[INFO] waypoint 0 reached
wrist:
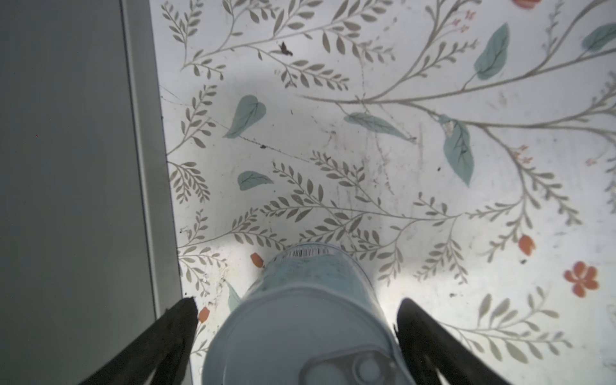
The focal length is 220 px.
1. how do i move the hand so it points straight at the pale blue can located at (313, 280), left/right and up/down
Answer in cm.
0.7 centimetres right / 2.5 centimetres up.
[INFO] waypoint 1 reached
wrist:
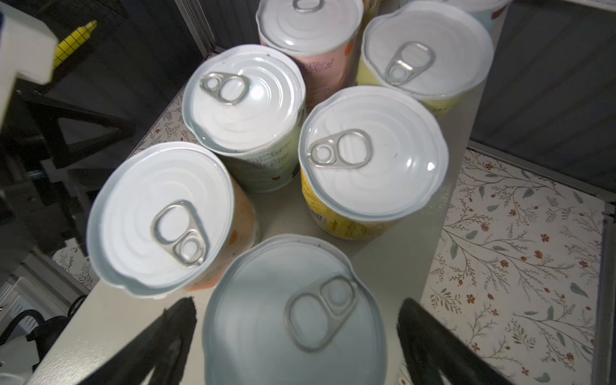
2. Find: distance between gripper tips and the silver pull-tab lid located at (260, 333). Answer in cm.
~1.6 centimetres.
